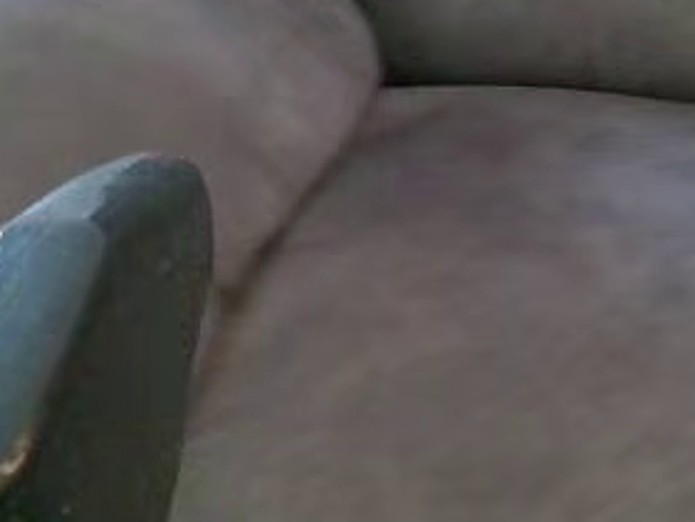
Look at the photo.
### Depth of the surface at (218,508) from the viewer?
15.4 in

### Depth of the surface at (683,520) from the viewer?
14.7 in

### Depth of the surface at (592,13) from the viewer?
27.7 in

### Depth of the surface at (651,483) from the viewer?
15.1 in

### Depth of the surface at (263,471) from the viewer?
15.7 in

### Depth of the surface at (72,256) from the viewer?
2.8 in

